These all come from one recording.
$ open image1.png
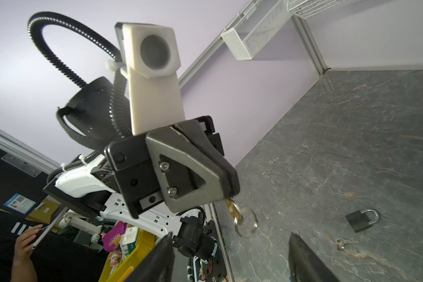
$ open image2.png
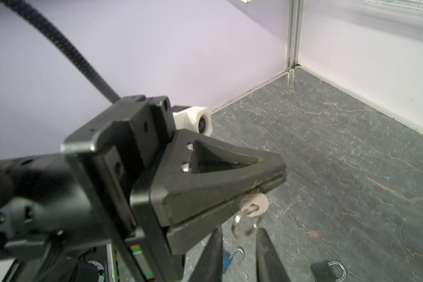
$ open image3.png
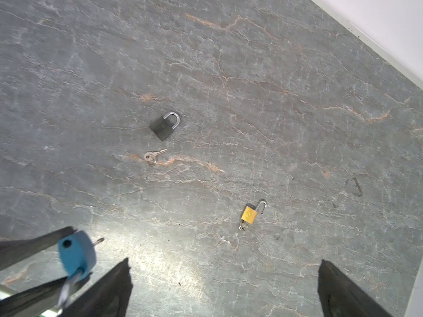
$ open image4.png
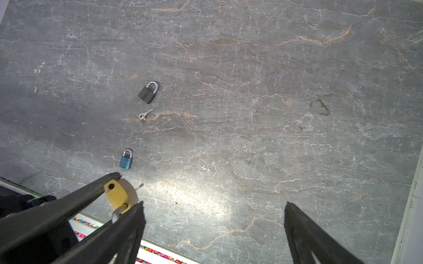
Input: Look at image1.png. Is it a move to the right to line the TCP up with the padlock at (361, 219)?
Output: Yes
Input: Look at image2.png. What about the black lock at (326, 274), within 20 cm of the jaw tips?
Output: No
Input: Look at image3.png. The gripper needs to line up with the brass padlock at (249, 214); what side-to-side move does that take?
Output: 5.1 cm right
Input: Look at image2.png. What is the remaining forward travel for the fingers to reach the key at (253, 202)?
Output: Approximately 1.7 cm
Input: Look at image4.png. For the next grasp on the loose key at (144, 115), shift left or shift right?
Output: Left
